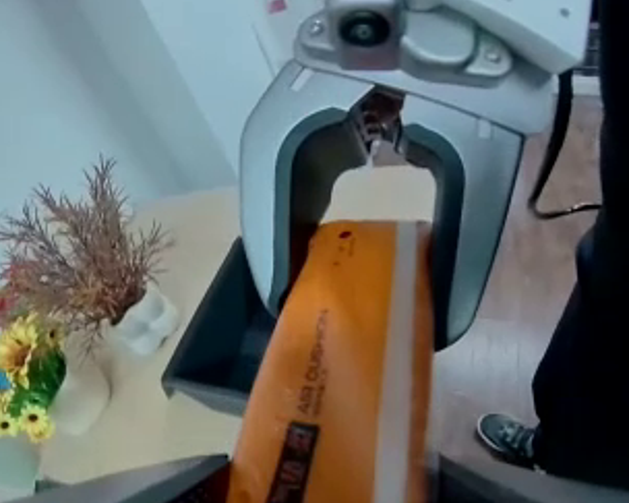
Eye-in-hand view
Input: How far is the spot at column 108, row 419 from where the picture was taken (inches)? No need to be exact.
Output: 14 in
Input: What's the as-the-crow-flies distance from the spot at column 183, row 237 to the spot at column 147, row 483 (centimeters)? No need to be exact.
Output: 66 cm
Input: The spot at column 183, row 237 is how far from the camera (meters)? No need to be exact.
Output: 0.66 m
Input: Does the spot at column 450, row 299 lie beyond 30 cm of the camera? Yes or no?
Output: no
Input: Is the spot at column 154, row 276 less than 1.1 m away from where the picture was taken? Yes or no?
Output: yes
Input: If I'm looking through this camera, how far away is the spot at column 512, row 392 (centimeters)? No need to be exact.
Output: 86 cm
